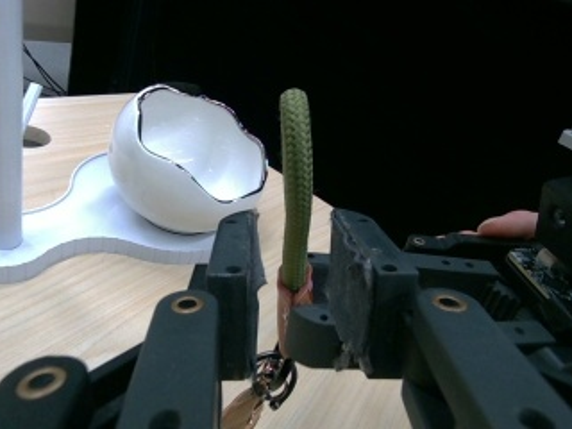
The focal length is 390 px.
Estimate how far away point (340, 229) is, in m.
0.10
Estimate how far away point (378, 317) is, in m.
0.08
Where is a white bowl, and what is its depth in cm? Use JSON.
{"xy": [156, 158], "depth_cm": 27.6}
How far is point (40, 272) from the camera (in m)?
0.27
